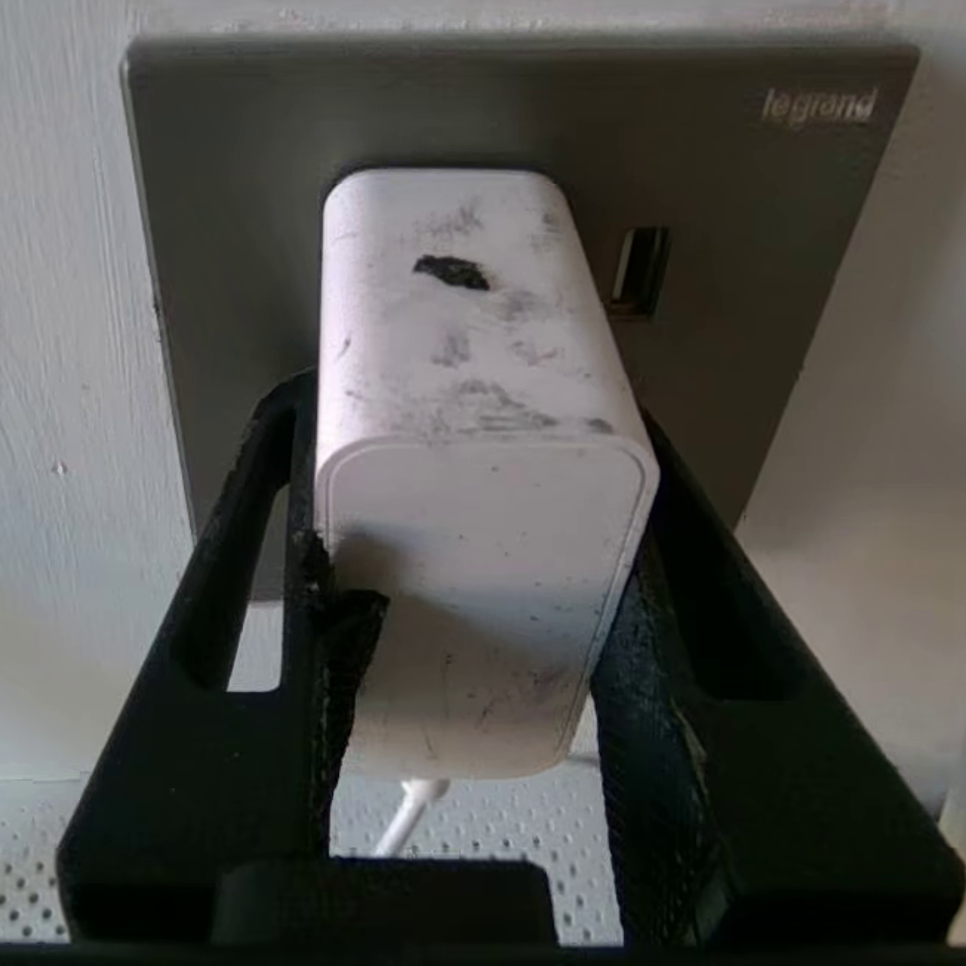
If the white adapter were turned to face toward the dark grey square wall socket, which way would it face in the image, left or right?
right

Leave the rightmost of the two items and take the other. Which one gets taken, the dark grey square wall socket or the white adapter?
the white adapter

Taking image rows numbered from the top, is the row of the dark grey square wall socket minus the row of the white adapter negative or positive?
negative

